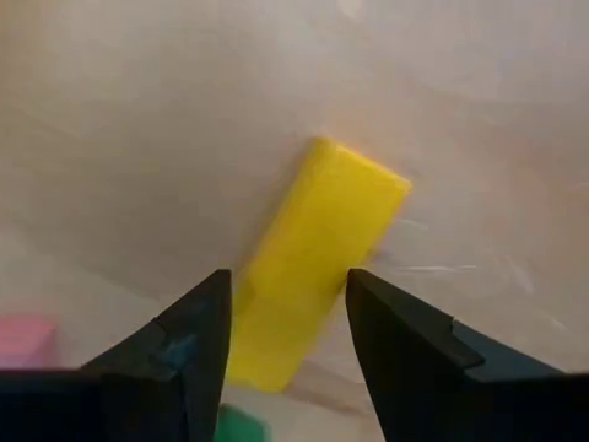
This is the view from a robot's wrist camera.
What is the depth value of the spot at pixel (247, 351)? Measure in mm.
Around 117 mm.
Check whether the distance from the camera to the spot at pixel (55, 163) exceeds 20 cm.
No.
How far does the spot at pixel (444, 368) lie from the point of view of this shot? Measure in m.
Around 0.07 m.
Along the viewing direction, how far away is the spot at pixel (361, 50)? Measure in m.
Around 0.11 m.
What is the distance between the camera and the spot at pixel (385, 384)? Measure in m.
Around 0.09 m.
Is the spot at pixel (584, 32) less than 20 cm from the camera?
Yes.
